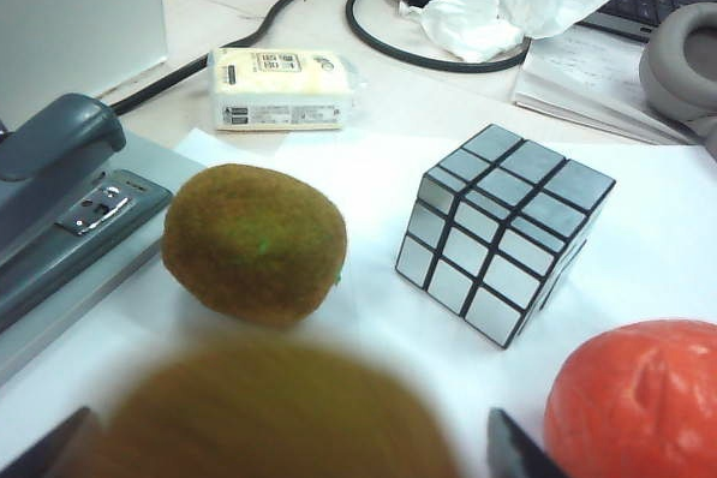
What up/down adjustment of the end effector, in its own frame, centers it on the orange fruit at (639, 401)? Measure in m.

It's 0.033 metres down.

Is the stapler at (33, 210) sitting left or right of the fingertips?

Hmm, left.

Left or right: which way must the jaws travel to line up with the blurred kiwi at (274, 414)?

Left.

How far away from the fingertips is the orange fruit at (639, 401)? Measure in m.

It measures 0.096 metres.

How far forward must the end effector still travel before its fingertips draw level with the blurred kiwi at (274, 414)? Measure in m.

Looks like 0.062 metres.

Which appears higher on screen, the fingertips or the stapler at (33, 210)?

In the image, the stapler at (33, 210) appears higher than the fingertips.

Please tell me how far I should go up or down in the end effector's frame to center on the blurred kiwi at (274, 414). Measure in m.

Shift 0.076 metres down.

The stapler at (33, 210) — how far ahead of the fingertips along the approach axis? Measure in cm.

I'd say 10.3 centimetres.

